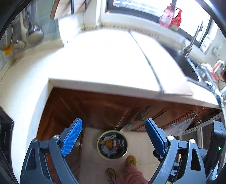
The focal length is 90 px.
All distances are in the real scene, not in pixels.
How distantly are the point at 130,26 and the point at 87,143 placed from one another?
1.050 meters

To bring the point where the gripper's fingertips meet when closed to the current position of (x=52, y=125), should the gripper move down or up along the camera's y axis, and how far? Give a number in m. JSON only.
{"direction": "down", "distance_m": 0.072}

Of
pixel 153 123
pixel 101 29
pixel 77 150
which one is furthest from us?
pixel 77 150

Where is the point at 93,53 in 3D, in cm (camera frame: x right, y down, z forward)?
(-6.3, -14.0, 25.7)

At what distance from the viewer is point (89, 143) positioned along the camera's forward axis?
72.2 cm

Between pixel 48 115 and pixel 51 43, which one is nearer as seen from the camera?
pixel 48 115

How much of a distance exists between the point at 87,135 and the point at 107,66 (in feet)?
2.444

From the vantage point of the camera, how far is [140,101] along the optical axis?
0.271 metres

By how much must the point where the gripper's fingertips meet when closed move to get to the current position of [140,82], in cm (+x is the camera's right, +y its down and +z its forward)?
(6.9, -6.8, 7.6)

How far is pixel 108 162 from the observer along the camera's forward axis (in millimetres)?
649

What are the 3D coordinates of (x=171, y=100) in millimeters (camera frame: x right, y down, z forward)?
(197, 15, 245)

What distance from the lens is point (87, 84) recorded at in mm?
210

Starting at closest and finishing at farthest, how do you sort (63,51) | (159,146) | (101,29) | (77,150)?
(159,146), (63,51), (101,29), (77,150)

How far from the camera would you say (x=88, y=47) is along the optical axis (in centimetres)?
27.7

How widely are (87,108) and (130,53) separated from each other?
0.290 metres

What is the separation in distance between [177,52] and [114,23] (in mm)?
516

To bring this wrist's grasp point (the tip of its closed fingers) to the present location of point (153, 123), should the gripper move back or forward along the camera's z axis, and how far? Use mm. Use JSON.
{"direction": "back", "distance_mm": 39}

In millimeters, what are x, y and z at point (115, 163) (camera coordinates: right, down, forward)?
(24, 644, 649)

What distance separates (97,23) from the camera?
1.332 feet

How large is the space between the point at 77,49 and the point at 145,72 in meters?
0.243

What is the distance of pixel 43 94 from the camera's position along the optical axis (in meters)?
0.178

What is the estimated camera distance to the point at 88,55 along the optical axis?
24.6cm

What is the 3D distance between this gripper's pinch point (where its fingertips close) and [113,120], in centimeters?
38.2

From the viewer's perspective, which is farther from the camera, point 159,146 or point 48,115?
point 48,115

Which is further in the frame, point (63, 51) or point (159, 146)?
point (63, 51)

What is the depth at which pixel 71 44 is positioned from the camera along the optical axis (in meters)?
0.289

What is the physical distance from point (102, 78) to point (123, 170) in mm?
882
